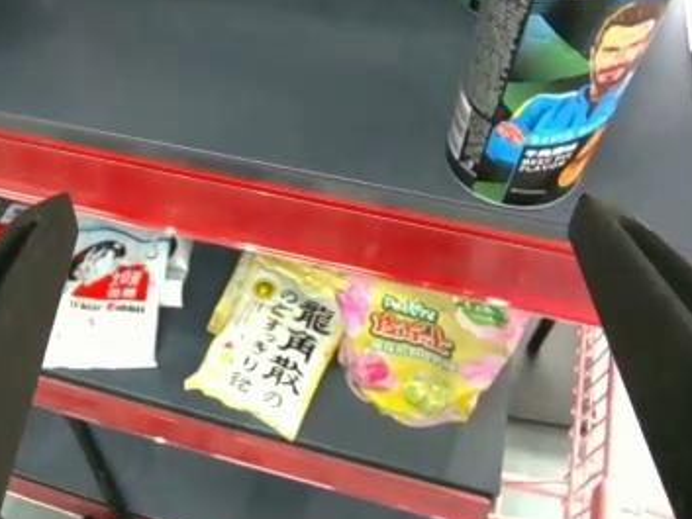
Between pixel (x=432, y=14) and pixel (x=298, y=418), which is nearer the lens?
pixel (x=432, y=14)
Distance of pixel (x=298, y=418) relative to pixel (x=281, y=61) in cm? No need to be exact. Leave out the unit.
41
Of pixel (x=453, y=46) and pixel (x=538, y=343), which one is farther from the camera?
pixel (x=538, y=343)
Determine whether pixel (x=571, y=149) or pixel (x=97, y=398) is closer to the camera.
pixel (x=571, y=149)
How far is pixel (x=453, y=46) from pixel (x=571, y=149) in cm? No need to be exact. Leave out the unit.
14
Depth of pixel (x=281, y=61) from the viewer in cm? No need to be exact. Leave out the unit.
37
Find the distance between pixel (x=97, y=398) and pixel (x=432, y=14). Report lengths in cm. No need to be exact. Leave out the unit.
54
